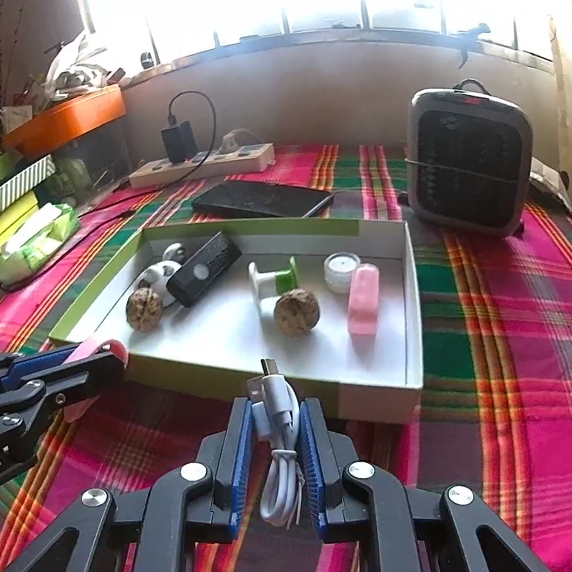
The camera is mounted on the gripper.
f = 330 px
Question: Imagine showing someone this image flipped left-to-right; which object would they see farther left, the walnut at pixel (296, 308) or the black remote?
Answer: the walnut

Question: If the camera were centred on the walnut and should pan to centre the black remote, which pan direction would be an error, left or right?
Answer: right

